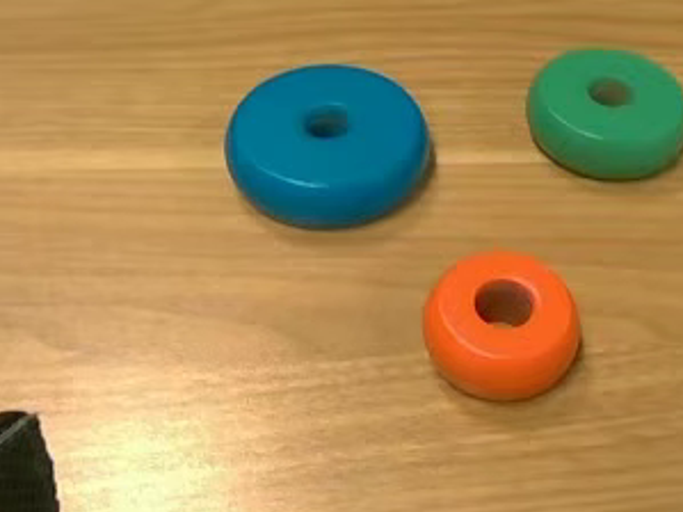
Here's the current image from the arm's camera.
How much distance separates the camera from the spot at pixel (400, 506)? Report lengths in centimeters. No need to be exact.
23 cm

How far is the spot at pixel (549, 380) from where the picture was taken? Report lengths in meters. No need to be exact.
0.24 m

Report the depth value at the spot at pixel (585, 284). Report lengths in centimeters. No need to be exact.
27 cm

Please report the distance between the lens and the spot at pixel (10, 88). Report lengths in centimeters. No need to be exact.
34 cm

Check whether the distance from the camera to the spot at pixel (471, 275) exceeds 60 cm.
No

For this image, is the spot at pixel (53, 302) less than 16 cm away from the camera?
No

